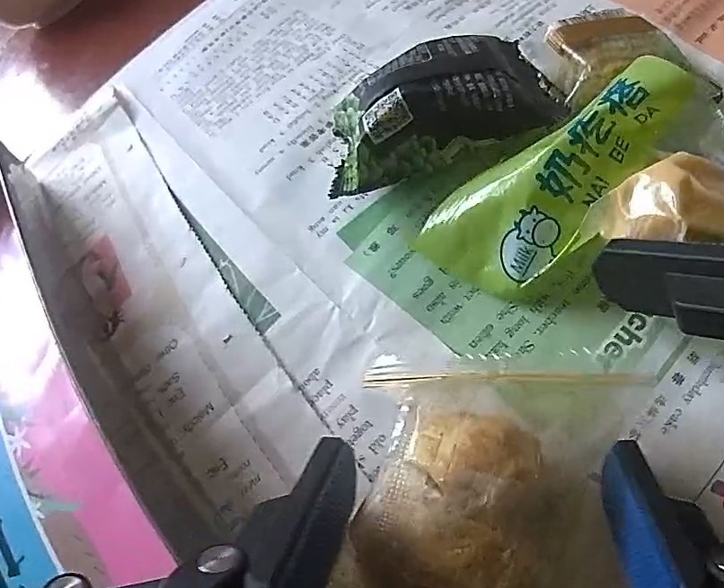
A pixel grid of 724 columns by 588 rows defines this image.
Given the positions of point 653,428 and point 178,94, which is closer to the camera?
point 653,428

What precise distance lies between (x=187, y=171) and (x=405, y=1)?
0.111 m

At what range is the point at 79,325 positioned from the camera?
15.6cm

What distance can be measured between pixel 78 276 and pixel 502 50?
0.552 ft

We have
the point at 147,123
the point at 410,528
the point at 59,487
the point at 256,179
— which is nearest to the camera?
the point at 410,528

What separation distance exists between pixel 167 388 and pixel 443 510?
3.98 inches

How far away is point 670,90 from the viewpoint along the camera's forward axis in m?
0.115

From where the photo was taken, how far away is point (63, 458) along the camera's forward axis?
15.0cm

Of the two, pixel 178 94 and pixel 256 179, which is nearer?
pixel 256 179

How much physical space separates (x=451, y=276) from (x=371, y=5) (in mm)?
135

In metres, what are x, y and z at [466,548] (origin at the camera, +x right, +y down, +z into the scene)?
(0.017, 0.044, 0.089)

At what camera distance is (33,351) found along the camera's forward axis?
0.560 ft

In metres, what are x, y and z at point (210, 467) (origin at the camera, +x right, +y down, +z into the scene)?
(-0.044, 0.047, 0.146)

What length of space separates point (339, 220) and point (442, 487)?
0.096 metres

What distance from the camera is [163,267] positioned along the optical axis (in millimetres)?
181

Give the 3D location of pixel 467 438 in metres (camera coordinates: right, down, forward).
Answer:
(0.019, 0.027, 0.099)

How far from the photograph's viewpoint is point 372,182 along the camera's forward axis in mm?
150

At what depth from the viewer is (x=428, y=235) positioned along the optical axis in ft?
0.482

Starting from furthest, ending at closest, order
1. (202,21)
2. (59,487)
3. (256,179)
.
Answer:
(202,21) > (256,179) > (59,487)

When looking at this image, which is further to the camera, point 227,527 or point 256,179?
point 256,179

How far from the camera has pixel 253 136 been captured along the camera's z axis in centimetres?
19.6

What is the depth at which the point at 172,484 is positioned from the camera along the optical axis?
13.0cm

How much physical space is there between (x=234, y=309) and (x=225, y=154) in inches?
2.54
